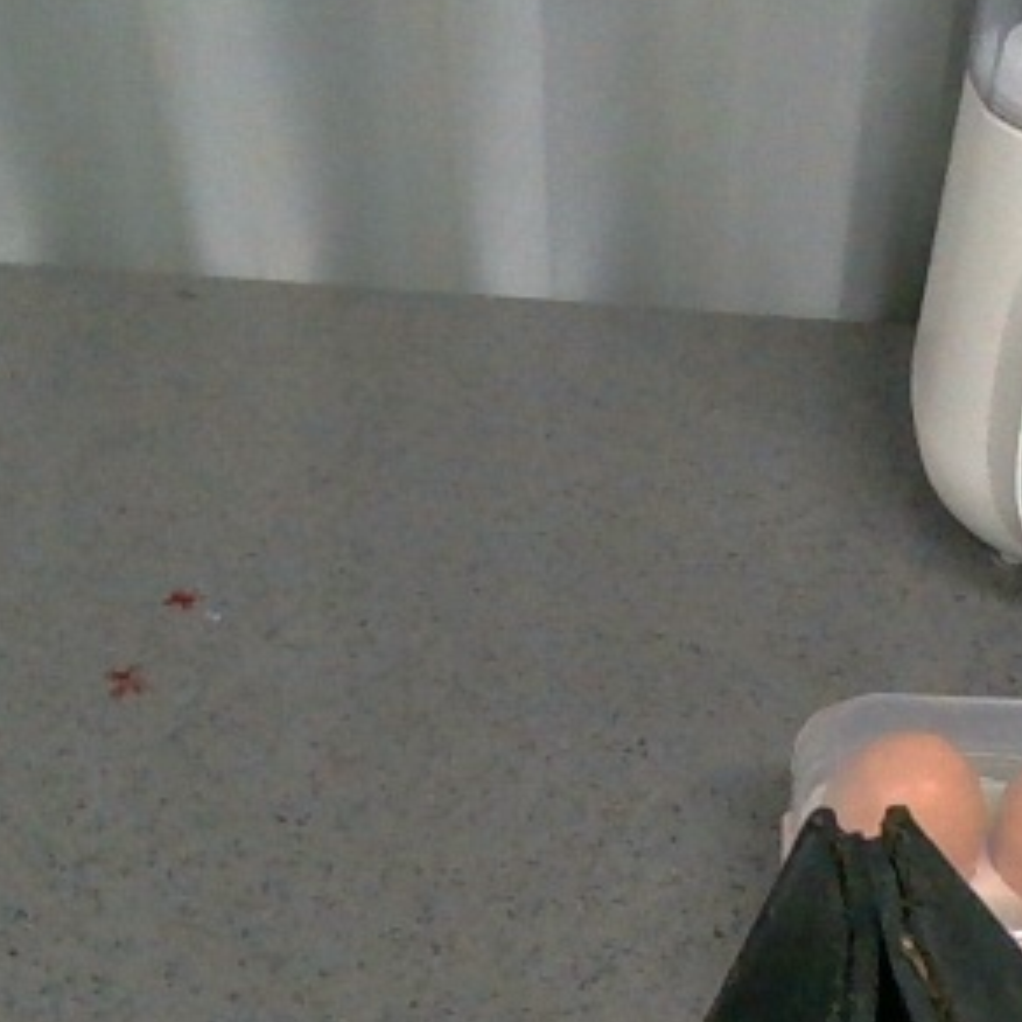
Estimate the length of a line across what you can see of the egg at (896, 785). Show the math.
True span ≈ 3.9 cm
Edge pixels: (844, 765), (988, 820)
Span in pixels = √((988 − 844)² + (820 − 765)²) = 154 px
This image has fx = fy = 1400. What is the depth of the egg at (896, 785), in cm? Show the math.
Distance = focal length × true span ÷ span in pixels = 1400 × 3.9 ÷ 154 = 35.5 cm
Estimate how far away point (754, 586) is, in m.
0.517
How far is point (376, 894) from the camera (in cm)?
37.8
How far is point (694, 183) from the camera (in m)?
0.701
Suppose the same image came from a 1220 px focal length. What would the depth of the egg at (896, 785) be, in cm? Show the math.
Distance = focal length × true span ÷ span in pixels = 1220 × 3.9 ÷ 154 = 30.9 cm
